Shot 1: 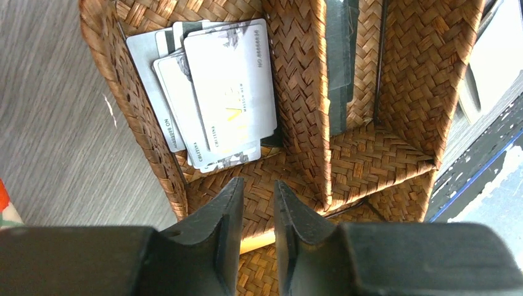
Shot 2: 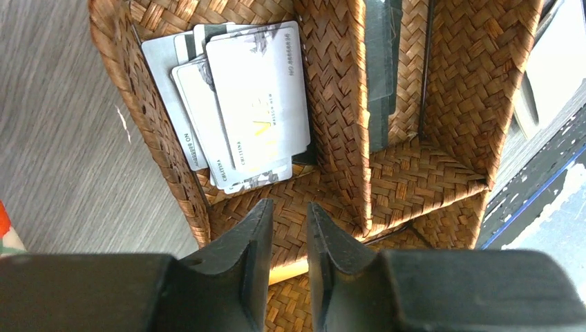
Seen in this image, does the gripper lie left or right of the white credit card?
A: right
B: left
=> A
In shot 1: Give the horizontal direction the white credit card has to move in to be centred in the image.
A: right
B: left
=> A
